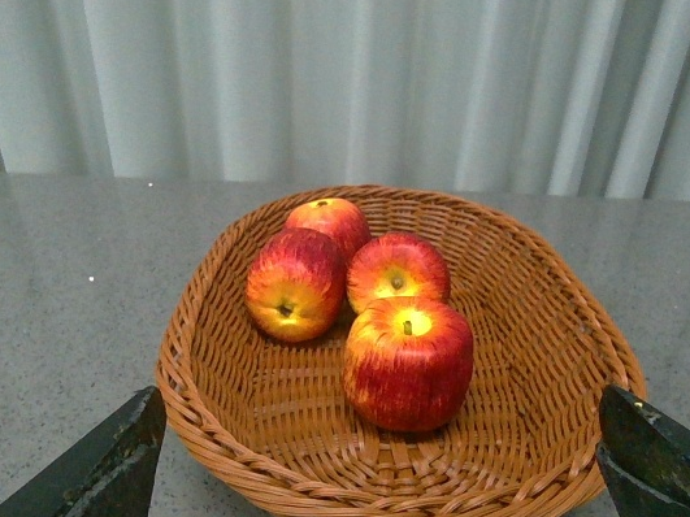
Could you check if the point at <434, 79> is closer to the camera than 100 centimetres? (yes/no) Yes
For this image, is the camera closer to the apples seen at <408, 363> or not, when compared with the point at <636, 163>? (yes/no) Yes
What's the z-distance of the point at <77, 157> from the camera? 71.6 centimetres
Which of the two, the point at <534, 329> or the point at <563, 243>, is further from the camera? The point at <563, 243>
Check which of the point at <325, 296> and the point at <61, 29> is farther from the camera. The point at <61, 29>
